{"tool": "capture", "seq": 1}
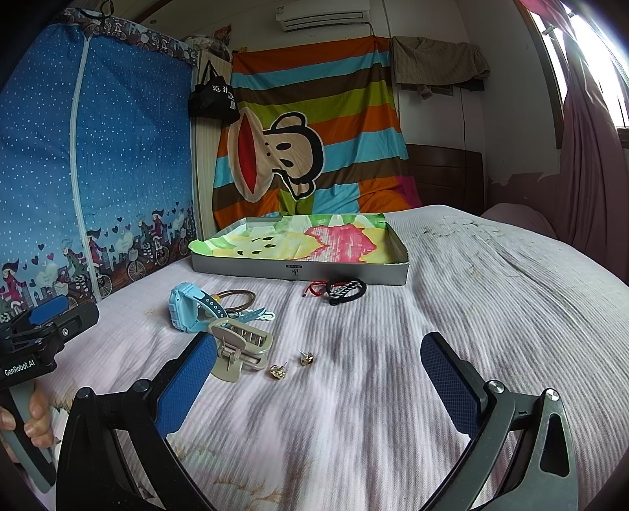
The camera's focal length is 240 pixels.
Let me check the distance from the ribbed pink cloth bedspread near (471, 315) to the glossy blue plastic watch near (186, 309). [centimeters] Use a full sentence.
The direct distance between the ribbed pink cloth bedspread near (471, 315) and the glossy blue plastic watch near (186, 309) works out to 31.2 centimeters.
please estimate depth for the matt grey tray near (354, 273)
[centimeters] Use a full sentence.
In camera coordinates, the matt grey tray near (354, 273) has a depth of 32.9 centimeters.
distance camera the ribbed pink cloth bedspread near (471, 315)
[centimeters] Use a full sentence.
In this image, the depth of the ribbed pink cloth bedspread near (471, 315) is roughly 21.7 centimeters.
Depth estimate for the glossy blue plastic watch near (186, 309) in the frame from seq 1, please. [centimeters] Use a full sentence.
The camera depth at the glossy blue plastic watch near (186, 309) in the frame from seq 1 is 23.8 centimeters.
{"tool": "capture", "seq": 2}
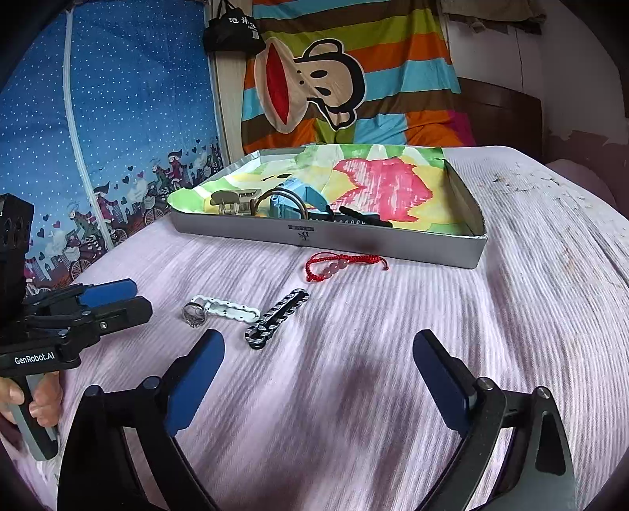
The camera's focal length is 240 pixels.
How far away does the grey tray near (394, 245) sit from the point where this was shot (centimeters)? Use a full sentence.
The grey tray near (394, 245) lies at roughly 19.0 centimeters from the camera.
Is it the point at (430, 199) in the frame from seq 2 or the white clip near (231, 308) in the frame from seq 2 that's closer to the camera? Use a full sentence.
The point at (430, 199) in the frame from seq 2 and the white clip near (231, 308) in the frame from seq 2 differ in depth, and the closer of them is the white clip near (231, 308) in the frame from seq 2.
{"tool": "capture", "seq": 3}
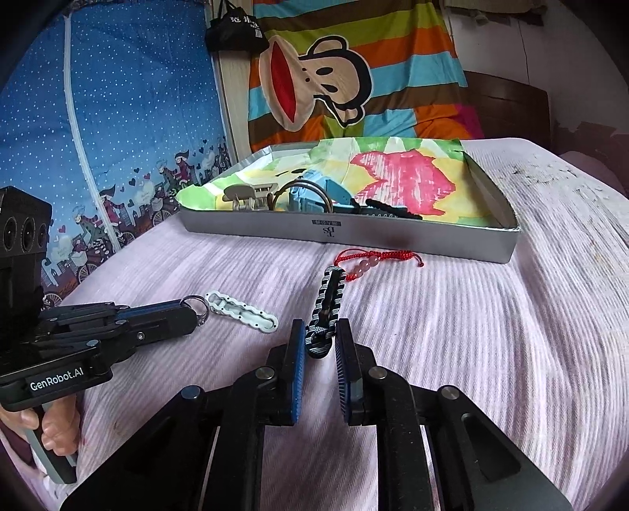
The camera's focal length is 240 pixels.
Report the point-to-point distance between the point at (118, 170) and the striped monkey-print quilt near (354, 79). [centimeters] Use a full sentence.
A straight line from the point at (118, 170) to the striped monkey-print quilt near (354, 79) would be 129.0 centimeters long.
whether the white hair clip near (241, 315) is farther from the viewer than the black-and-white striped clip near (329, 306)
Yep.
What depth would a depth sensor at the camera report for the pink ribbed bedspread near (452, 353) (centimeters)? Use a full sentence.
The camera sees the pink ribbed bedspread near (452, 353) at a depth of 10.8 centimeters.
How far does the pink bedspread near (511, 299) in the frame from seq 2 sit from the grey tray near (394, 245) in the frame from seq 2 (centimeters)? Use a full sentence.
The 3D distance between the grey tray near (394, 245) in the frame from seq 2 and the pink bedspread near (511, 299) in the frame from seq 2 comes to 10.7 centimeters.
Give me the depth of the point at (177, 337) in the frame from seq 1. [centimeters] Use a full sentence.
The camera depth at the point at (177, 337) in the frame from seq 1 is 22.5 centimeters.
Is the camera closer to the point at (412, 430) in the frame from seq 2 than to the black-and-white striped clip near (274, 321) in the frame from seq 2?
Yep.
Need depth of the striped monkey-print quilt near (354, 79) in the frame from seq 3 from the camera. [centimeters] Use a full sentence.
The striped monkey-print quilt near (354, 79) in the frame from seq 3 is at a depth of 109.1 centimeters.
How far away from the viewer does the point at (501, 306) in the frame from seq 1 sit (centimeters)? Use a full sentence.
In camera coordinates, the point at (501, 306) in the frame from seq 1 has a depth of 21.5 centimeters.
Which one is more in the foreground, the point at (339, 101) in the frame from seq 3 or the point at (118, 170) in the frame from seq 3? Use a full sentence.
When the point at (339, 101) in the frame from seq 3 and the point at (118, 170) in the frame from seq 3 are compared by distance to the camera, the closer is the point at (118, 170) in the frame from seq 3.
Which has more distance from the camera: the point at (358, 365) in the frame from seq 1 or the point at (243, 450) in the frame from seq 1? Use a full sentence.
Of the point at (243, 450) in the frame from seq 1 and the point at (358, 365) in the frame from seq 1, the one farther from the camera is the point at (358, 365) in the frame from seq 1.
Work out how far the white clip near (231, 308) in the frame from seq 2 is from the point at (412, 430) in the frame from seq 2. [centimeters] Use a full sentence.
Going straight from the white clip near (231, 308) in the frame from seq 2 to the point at (412, 430) in the frame from seq 2 covers 14.6 centimeters.
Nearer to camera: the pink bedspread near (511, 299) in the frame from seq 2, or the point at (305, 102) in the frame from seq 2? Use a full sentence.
The pink bedspread near (511, 299) in the frame from seq 2 and the point at (305, 102) in the frame from seq 2 differ in depth, and the closer of them is the pink bedspread near (511, 299) in the frame from seq 2.
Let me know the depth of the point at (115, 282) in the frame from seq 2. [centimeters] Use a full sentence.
From where the picture was taken, the point at (115, 282) in the frame from seq 2 is about 15.5 centimeters away.
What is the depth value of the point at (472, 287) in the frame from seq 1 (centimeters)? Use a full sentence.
The range from the camera to the point at (472, 287) in the frame from seq 1 is 27.0 centimeters.
